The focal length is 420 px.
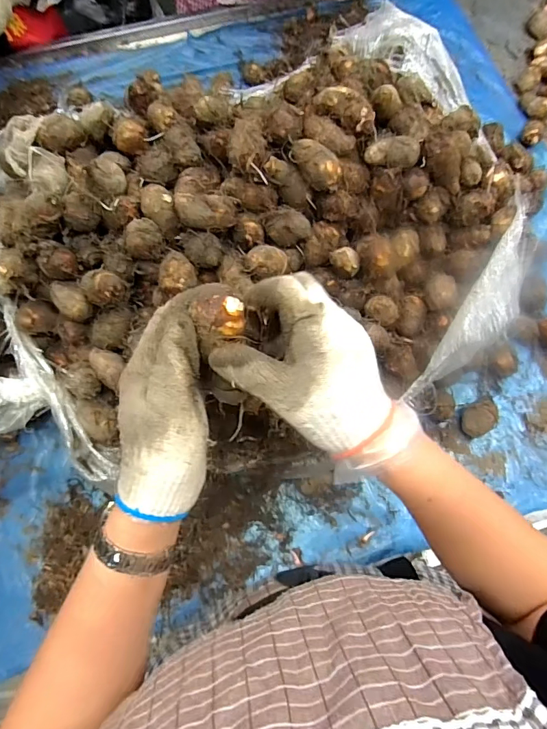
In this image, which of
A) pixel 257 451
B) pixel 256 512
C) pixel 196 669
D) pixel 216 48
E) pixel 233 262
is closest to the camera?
pixel 196 669

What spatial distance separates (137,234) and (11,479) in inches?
15.50

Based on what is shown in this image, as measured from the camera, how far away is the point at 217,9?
0.812 meters

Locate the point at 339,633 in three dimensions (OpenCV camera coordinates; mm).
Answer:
(41, 168, 259)

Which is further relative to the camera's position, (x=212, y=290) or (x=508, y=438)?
(x=508, y=438)

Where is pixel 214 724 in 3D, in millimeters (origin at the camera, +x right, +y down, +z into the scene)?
(-30, 186, 216)

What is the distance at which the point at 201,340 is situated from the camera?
271 mm

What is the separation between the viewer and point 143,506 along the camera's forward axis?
26.2 centimetres

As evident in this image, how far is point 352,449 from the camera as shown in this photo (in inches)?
11.33

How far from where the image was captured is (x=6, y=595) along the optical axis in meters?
0.522

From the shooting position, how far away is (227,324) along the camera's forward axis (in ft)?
0.881

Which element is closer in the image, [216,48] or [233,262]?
[233,262]

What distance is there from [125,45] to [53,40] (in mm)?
135

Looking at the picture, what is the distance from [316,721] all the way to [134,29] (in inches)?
42.74

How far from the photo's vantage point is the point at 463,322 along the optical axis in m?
0.459

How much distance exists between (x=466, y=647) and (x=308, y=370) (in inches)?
7.31

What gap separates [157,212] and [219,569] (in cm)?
42.3

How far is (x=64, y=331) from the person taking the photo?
1.545 ft

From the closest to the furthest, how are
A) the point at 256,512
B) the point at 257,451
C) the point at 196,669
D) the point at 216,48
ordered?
the point at 196,669 → the point at 257,451 → the point at 256,512 → the point at 216,48

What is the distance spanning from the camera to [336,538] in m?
0.525

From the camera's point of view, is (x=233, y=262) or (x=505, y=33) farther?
(x=505, y=33)

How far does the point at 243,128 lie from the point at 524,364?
492 millimetres

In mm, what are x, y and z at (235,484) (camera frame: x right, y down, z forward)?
(-50, 157, 543)
